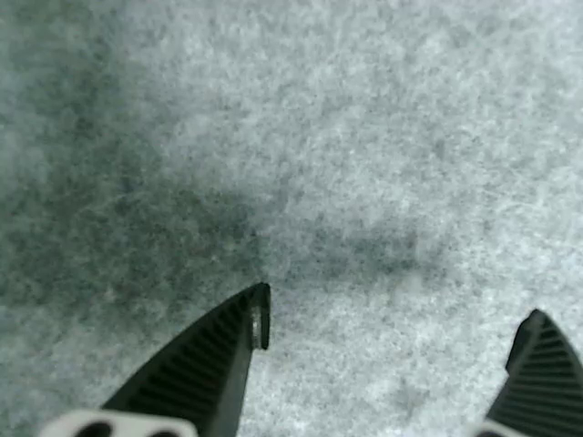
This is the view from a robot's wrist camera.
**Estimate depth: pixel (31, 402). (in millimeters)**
117

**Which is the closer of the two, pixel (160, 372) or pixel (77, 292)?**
pixel (160, 372)

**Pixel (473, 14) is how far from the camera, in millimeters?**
136

